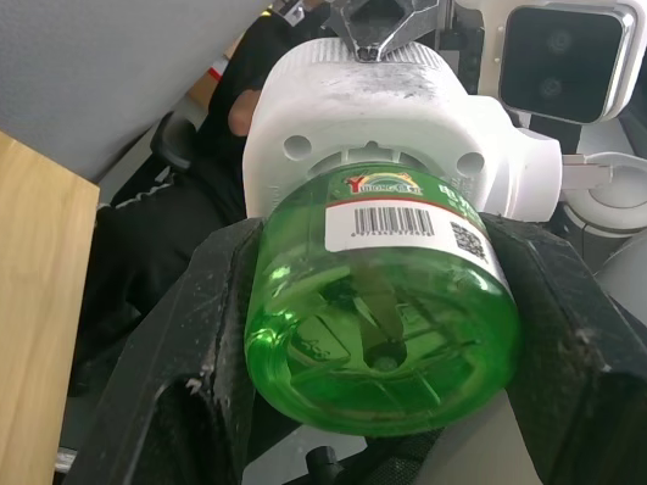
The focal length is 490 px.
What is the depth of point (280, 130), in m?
0.10
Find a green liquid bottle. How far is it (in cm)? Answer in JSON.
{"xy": [383, 327], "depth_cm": 7.2}
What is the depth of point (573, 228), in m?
0.31
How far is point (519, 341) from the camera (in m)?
0.07
